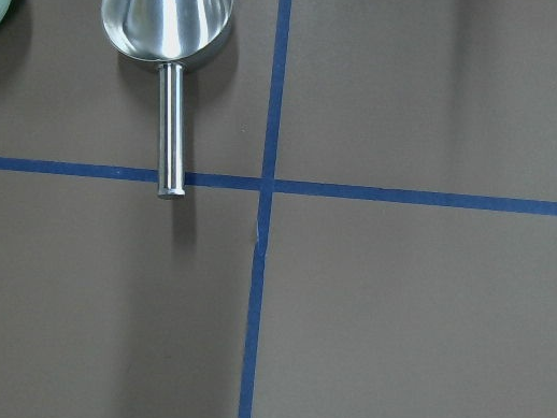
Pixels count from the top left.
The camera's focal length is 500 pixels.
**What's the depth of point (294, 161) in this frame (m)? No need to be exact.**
0.39

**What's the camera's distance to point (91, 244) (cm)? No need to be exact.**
39

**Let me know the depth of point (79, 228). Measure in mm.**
391

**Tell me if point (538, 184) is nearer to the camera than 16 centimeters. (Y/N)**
N

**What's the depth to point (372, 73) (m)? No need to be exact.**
0.39

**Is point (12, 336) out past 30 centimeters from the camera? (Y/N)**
Y

